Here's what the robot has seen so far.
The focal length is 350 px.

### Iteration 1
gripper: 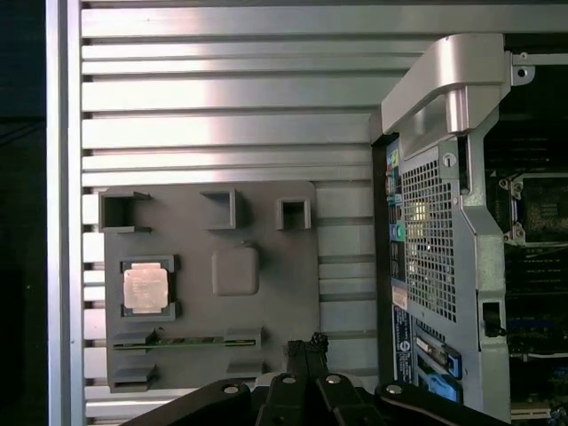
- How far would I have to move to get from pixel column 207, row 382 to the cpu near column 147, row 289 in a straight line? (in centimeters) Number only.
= 11.3
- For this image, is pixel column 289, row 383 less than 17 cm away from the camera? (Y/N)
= Y.
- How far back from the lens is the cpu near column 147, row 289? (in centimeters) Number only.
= 34.3
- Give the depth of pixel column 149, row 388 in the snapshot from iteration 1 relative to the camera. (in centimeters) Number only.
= 35.5
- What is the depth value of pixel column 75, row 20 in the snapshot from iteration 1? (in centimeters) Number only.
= 37.2

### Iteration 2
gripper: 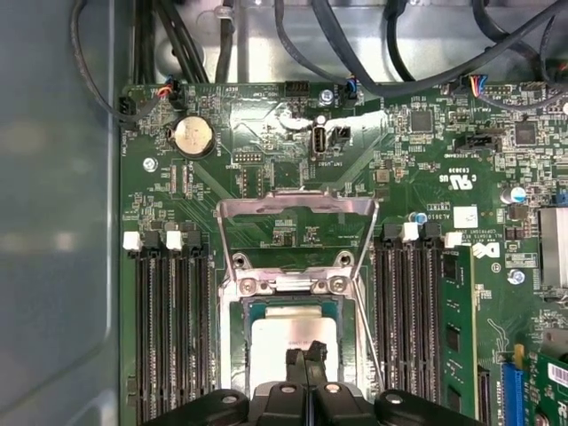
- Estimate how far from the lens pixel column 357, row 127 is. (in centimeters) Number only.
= 19.1
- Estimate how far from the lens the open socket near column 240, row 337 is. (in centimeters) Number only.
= 18.2
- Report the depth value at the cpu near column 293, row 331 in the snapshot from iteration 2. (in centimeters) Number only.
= 17.6

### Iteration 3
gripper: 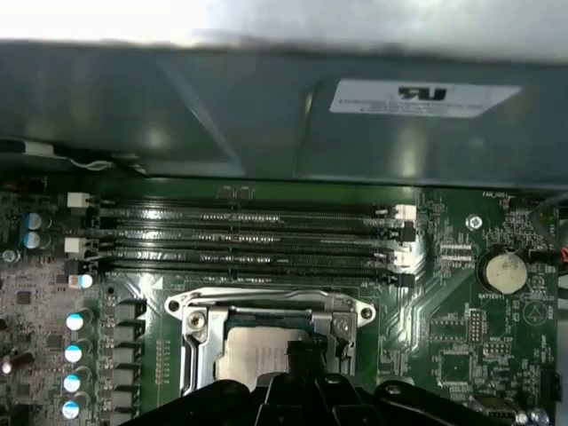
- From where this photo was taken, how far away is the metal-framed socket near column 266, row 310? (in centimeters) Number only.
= 16.7
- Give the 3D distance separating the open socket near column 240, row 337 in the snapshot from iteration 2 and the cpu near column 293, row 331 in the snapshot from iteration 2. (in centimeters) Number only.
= 2.8
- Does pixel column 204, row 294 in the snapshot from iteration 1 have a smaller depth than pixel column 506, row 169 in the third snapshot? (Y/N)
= N.
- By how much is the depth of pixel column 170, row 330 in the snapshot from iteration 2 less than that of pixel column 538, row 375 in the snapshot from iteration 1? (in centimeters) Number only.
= 16.8
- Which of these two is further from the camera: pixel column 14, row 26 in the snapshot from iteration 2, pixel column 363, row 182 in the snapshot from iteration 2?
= pixel column 363, row 182 in the snapshot from iteration 2
